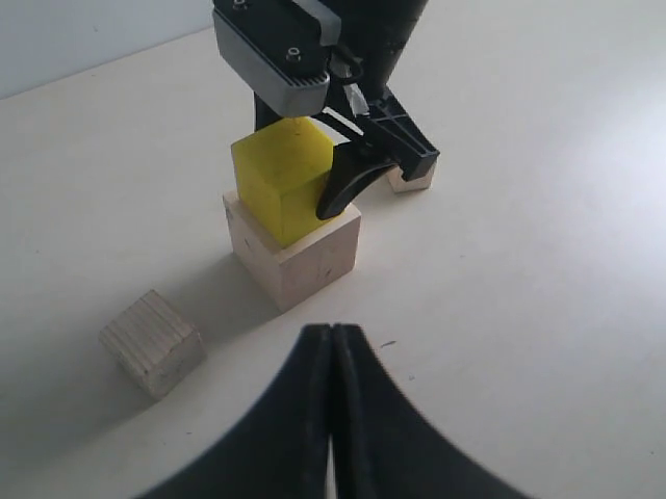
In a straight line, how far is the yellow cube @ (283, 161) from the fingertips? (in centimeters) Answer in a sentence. The distance separating the yellow cube @ (283, 161) from the fingertips is 23.8 cm.
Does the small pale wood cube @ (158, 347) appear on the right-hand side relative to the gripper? no
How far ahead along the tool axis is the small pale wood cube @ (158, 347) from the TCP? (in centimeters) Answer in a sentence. The fingertips would draw even with the small pale wood cube @ (158, 347) after a forward move of 20.3 cm.
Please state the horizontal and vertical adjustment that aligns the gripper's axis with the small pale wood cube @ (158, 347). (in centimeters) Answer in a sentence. To center the small pale wood cube @ (158, 347) on the tool axis, the gripper moves 12.1 cm left and 13.1 cm down.
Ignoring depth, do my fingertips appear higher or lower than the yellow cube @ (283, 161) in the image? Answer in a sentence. In the image, the fingertips appear lower than the yellow cube @ (283, 161).
